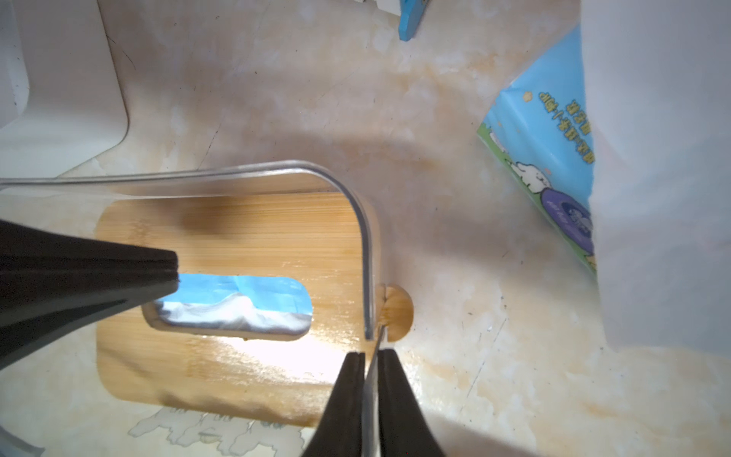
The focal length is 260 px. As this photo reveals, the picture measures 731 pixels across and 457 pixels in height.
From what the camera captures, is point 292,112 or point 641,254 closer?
point 641,254

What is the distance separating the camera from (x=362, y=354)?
95 millimetres

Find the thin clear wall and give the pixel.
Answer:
[368,253]

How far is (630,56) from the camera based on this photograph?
0.271 ft

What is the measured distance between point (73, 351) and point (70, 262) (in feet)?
0.886

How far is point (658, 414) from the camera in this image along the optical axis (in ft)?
0.506

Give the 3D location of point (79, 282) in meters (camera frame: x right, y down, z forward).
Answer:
(-0.090, 0.017, 0.079)

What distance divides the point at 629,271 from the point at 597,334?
8.9cm

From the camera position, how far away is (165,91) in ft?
0.730

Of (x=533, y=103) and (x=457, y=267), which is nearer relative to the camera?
(x=533, y=103)

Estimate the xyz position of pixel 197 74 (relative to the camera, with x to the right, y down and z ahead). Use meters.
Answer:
(-0.145, -0.118, 0.216)

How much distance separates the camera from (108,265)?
0.086 meters

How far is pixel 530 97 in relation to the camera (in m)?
0.116

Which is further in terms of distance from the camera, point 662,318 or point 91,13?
point 91,13

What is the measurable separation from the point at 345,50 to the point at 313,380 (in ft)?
0.666

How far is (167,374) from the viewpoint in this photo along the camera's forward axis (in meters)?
0.137

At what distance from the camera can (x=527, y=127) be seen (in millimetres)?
120

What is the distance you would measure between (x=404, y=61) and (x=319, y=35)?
69mm
